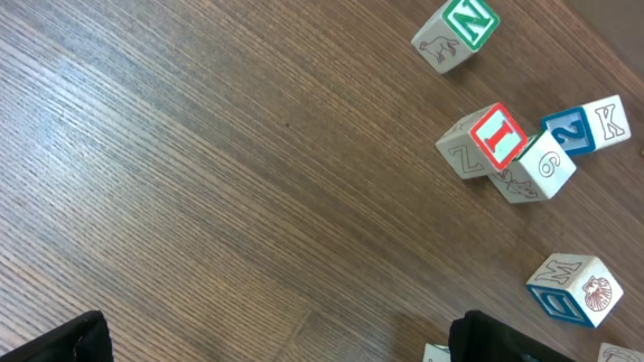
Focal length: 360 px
forward gap from the gripper tips along the gripper's pointing direction to the white cube seen at x=530, y=181 ... 12.3 cm
the brown drawing seen at x=597, y=287 forward distance from tips along the gripper's pointing direction ... 9.5 cm
hand lateral shift for the brown drawing seen at x=597, y=287 ... Right: 18.2 cm
the white cube seen at x=530, y=181 side relative to gripper (left/right) ... Right
